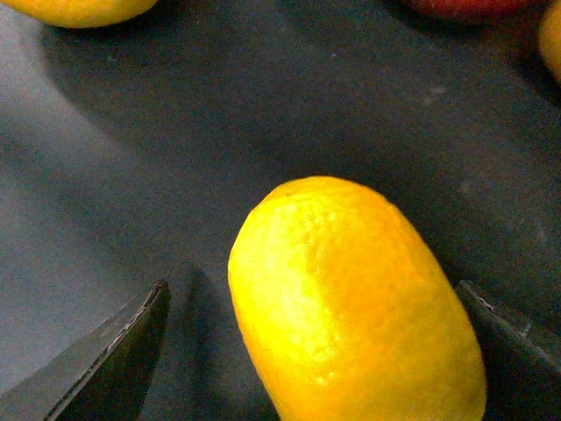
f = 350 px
How far off is the spot at 153,138 from whoever took this picture?
(A) 14.3 cm
(B) 8.6 cm
(C) 5.1 cm
(D) 23.8 cm
A
Say how far the lemon at 351,299 is from the spot at 502,43.
(A) 33.7 cm
(B) 16.3 cm
(C) 11.3 cm
(D) 23.4 cm
B
Please tell me the depth of the lemon at 351,299 as seen from the camera.
(A) 2.1 cm
(B) 4.0 cm
(C) 7.4 cm
(D) 1.1 cm
C
How much distance separates the camera from the spot at 296,136?
(A) 14.7 cm
(B) 6.1 cm
(C) 4.0 cm
(D) 9.5 cm
A
What's the depth of the spot at 502,43 in this frame?
(A) 4.9 cm
(B) 16.5 cm
(C) 9.0 cm
B
Please tell me the depth of the spot at 500,183 as seen from the camera.
(A) 14.6 cm
(B) 23.4 cm
(C) 9.1 cm
(D) 37.5 cm
A
